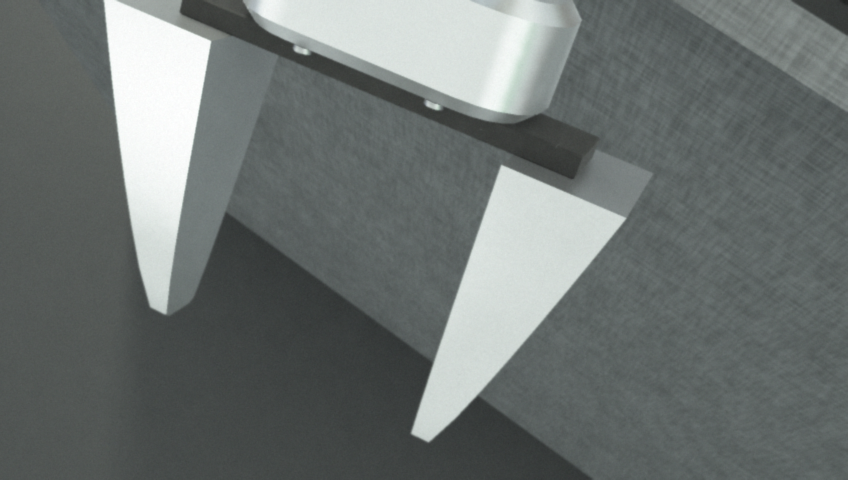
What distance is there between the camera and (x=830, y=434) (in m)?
0.539

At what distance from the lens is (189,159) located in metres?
0.278

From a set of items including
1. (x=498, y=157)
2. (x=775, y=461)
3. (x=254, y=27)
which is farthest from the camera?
(x=775, y=461)

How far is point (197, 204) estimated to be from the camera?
294mm

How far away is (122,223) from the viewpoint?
1154mm

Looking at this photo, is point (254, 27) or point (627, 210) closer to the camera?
point (627, 210)

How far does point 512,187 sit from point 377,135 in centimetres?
36.2

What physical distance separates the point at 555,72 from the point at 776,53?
0.303 ft

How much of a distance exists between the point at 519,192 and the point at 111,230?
3.170ft

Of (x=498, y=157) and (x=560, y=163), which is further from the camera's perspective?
(x=498, y=157)

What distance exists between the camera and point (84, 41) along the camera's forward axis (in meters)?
0.897

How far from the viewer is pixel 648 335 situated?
0.593m

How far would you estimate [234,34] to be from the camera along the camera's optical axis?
0.887ft

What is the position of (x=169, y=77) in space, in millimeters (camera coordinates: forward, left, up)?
(270, 61, 39)

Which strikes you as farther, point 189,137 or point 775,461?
point 775,461

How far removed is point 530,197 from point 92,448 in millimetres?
934

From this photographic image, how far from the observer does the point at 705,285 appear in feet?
1.583

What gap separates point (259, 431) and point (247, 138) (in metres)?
0.825

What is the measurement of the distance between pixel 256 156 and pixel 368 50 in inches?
23.80

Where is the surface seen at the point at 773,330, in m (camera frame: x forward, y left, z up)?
(0.476, -0.148, -0.038)

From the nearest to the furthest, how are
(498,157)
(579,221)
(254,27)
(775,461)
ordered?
1. (579,221)
2. (254,27)
3. (498,157)
4. (775,461)

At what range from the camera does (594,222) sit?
244 mm

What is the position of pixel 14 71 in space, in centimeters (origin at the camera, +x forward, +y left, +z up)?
(120.1, 43.9, 18.1)
